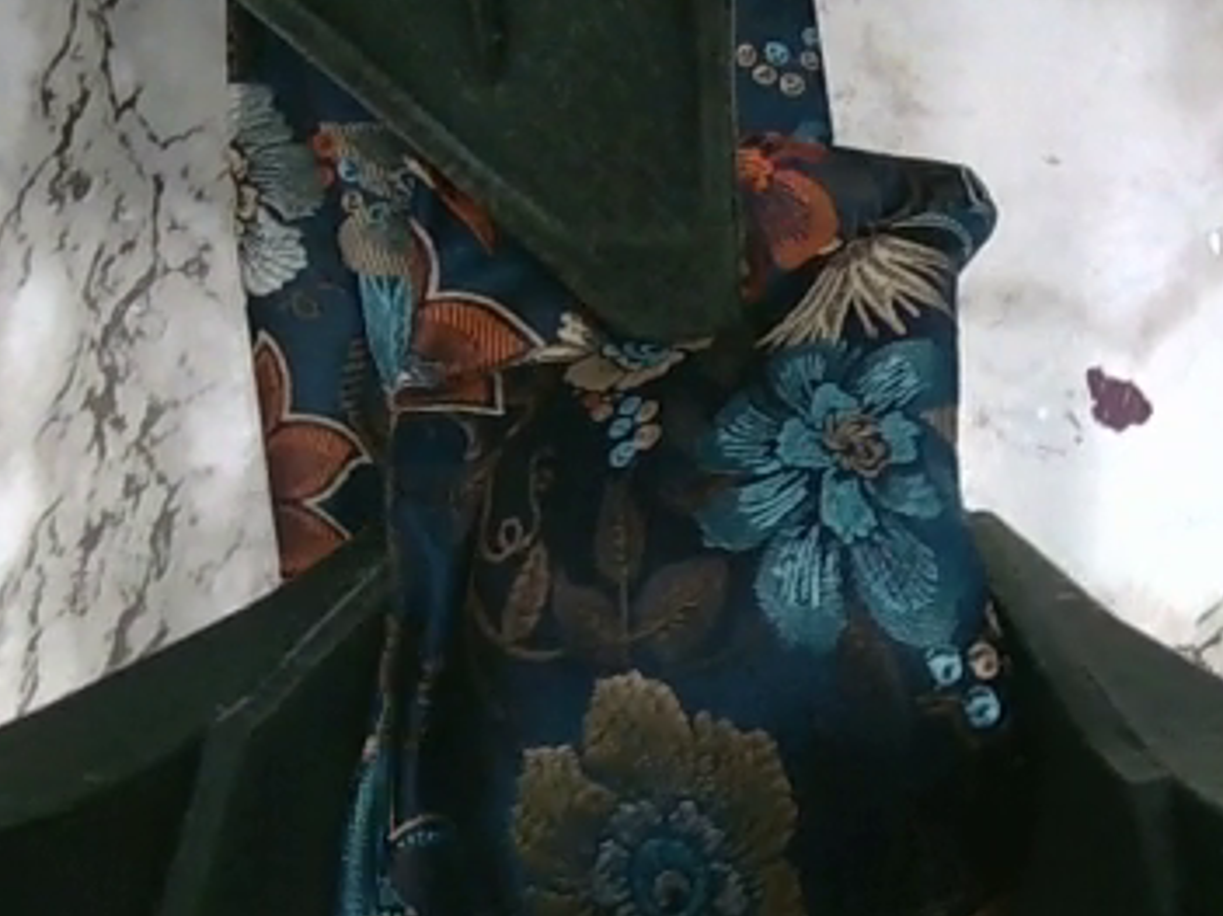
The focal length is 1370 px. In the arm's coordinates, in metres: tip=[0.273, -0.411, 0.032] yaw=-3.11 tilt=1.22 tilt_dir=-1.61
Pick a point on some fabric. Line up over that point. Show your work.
Fabric: at (695, 767)
Where the gripper would land: (703, 547)
Gap right in the image ≈ -0.005 m
Gap up in the image ≈ -0.026 m
Image right, in the arm's axes = (cos(yaw), sin(yaw)) = (cos(-3.11), sin(-3.11)) = (-1.000, -0.032)
Image up, in the arm's axes = (-sin(yaw), cos(yaw)) = (0.032, -1.000)
Move = gap right × image right + gap up × image up = -0.005 × (-1.000, -0.032) + (-0.026) × (0.032, -1.000) = (0.004, 0.026) m
Target = tip + move = (0.273, -0.411) + (0.004, 0.026) = (0.277, -0.385) m
Length of the move = √(0.004² + 0.026²) = 0.026 m
Lined up to begin with (within 0.02 m)? 0.026 ≥ 0.02, so no
